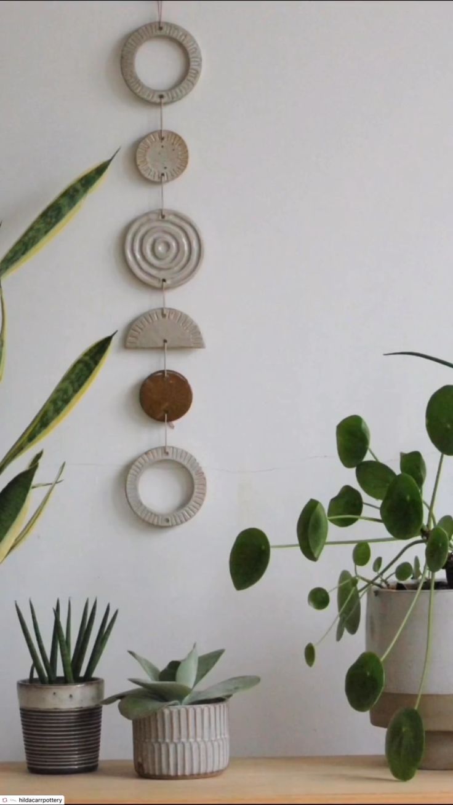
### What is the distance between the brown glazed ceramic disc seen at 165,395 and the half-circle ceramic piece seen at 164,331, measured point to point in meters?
0.07

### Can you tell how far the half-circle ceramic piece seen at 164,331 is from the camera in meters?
1.48

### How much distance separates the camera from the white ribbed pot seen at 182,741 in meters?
1.27

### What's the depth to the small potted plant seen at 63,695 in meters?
1.30

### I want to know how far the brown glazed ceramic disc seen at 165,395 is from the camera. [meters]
1.47

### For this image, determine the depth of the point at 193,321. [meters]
1.49

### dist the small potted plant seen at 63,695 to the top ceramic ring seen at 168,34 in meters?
0.69

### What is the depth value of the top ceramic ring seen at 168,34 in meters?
1.51

